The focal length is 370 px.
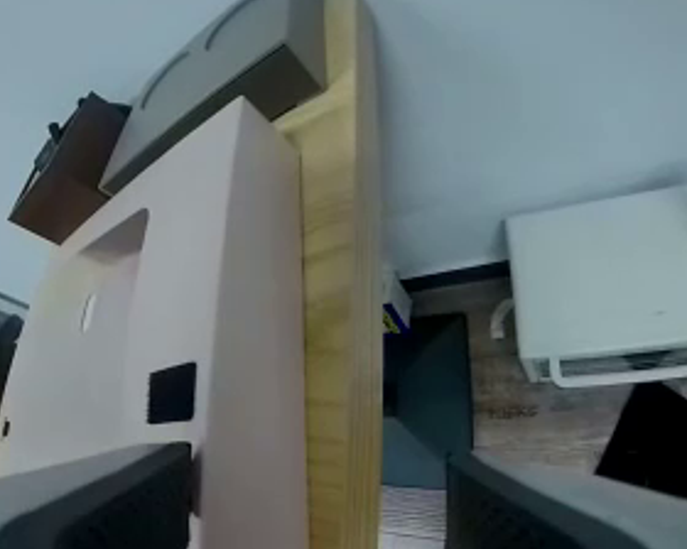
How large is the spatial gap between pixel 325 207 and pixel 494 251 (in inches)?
25.82

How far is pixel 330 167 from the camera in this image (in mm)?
218

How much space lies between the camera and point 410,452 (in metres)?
0.797

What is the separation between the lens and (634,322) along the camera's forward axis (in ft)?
1.582

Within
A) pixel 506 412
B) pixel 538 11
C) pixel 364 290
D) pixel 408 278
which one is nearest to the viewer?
pixel 364 290

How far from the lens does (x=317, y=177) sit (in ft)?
0.720

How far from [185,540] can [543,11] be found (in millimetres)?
505

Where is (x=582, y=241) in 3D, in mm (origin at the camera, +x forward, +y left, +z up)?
(564, -397, 54)

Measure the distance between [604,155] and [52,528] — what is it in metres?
0.677

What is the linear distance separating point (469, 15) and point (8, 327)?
4.955 ft

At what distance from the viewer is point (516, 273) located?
23.74 inches

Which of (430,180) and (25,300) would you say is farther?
(25,300)

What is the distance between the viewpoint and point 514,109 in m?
0.454

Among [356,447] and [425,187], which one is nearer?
[356,447]

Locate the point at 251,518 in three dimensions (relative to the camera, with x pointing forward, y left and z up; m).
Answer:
(0.101, 0.028, -0.076)

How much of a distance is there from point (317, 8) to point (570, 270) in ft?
1.723

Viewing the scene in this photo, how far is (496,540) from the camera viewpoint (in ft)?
0.204

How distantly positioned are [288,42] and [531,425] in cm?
80.2

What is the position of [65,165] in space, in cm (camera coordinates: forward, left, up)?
(34.8, 31.2, 12.4)

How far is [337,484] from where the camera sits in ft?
0.463

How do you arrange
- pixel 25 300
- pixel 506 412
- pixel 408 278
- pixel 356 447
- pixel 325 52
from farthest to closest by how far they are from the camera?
pixel 25 300
pixel 408 278
pixel 506 412
pixel 325 52
pixel 356 447

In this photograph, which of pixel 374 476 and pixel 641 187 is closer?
pixel 374 476

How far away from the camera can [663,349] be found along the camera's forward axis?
18.08 inches
